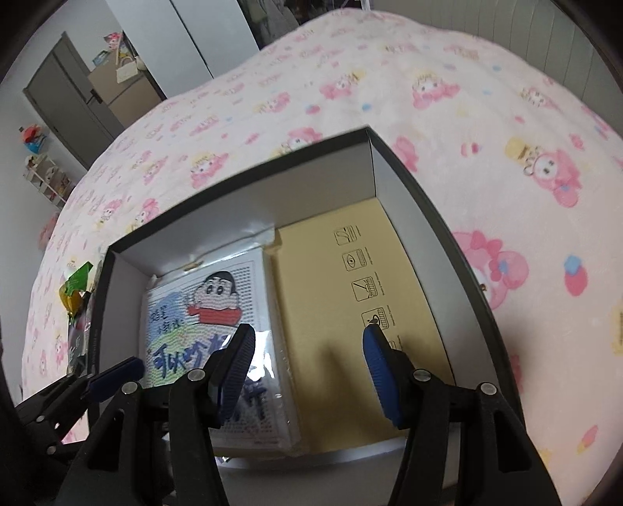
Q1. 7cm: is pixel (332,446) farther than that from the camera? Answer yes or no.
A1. Yes

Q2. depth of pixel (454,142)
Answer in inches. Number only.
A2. 8.2

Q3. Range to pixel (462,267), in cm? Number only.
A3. 10.1

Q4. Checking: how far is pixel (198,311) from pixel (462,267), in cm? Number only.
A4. 20.9

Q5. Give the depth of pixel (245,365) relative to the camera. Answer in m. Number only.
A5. 0.100

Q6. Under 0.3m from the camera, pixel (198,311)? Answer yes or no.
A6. Yes

